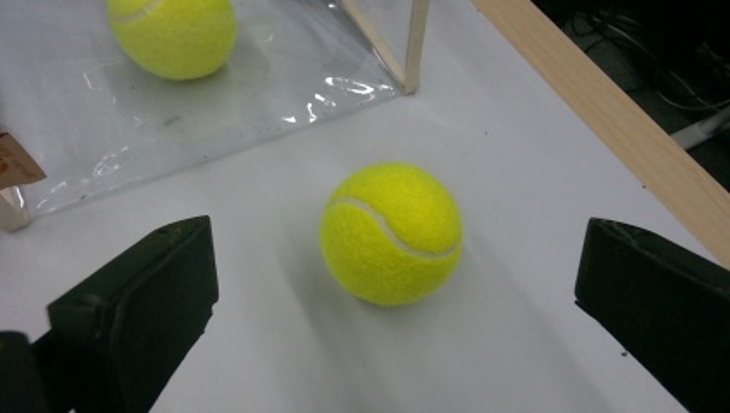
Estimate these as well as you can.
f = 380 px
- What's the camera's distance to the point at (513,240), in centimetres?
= 22.7
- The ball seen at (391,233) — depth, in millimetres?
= 148
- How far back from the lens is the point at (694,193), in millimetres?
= 296
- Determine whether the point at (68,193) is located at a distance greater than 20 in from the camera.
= No.
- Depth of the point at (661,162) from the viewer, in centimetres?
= 30.7
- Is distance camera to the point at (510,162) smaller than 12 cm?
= No.
